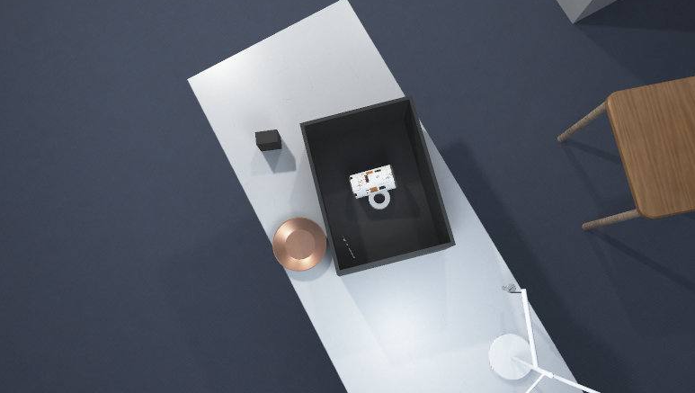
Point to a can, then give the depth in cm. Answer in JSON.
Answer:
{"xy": [372, 182], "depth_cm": 138.0}

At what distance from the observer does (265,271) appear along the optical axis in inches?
83.47

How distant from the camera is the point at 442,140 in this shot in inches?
86.55

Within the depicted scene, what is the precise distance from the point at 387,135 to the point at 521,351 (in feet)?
2.256

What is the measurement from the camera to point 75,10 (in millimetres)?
2347

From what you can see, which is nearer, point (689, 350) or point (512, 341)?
point (512, 341)

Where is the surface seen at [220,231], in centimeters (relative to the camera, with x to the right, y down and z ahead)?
(-53.4, 14.8, 215.3)

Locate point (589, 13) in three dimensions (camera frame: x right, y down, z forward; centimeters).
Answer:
(105.9, -80.0, 226.0)

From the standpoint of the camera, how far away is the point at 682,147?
1.702m

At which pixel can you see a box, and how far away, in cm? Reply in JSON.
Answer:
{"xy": [268, 140], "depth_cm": 141.7}

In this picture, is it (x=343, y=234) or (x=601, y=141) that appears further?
(x=601, y=141)

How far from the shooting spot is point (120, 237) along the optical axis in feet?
7.080

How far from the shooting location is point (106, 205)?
2184mm

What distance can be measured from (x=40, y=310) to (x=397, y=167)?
165.6 centimetres

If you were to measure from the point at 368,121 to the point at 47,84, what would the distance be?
5.518 ft

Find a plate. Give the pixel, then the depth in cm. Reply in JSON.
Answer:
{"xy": [299, 244], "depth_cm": 143.6}

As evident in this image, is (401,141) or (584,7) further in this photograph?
(584,7)

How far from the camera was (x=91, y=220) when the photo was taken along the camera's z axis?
85.58 inches

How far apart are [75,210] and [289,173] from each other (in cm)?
123.6

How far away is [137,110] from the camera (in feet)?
7.398
